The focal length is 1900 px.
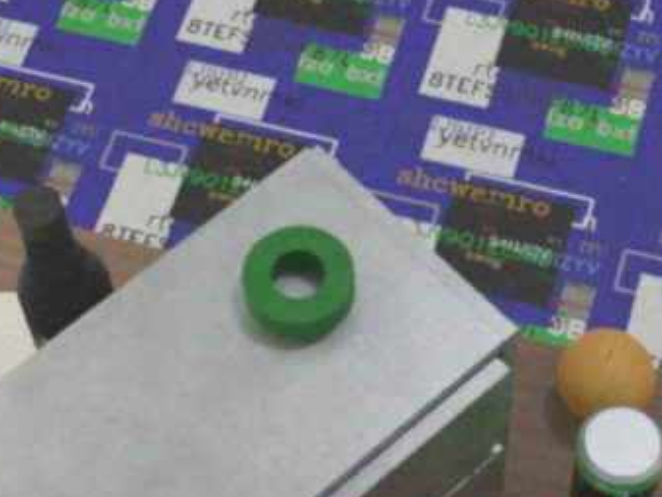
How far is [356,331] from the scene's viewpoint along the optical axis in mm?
1089

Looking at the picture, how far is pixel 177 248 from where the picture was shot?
112.2 cm

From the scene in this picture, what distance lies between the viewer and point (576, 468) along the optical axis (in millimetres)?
1164

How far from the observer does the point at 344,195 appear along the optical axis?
1137 mm

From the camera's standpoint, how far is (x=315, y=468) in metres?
1.045

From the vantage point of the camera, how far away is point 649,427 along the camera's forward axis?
114.6 centimetres

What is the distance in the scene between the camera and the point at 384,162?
2245 millimetres

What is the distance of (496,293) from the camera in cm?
214.6
